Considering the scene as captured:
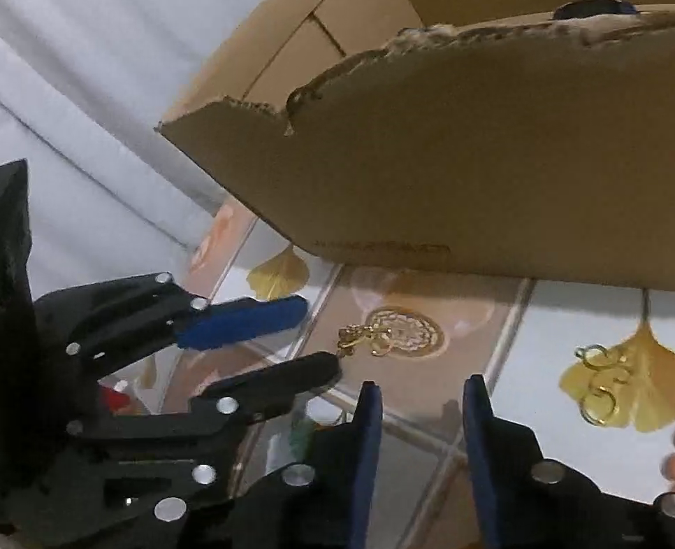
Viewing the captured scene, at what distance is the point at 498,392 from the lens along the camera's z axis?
14.0 cm

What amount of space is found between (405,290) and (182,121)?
4.60 inches

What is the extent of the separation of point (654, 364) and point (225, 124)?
162mm

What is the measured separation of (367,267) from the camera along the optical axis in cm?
21.0

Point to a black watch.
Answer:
[592,10]

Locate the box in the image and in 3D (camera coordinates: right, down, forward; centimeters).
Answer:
[564, 142], at (4.9, -3.0, 8.2)

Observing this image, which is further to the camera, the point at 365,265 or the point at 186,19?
the point at 186,19

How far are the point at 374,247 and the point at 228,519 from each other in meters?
0.13

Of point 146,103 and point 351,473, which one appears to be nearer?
point 351,473

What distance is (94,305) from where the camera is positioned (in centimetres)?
17.0

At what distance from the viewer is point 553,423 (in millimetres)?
122

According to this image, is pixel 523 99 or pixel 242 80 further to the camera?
pixel 242 80

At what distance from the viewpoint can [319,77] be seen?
3.85 inches

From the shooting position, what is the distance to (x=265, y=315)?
185mm

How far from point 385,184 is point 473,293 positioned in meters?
0.06

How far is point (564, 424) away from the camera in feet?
0.39

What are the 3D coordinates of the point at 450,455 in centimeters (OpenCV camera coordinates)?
(3.8, 6.4, 13.9)

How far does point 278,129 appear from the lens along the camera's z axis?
4.89 inches

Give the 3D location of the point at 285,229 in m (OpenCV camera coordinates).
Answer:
(-0.026, -0.022, 0.208)
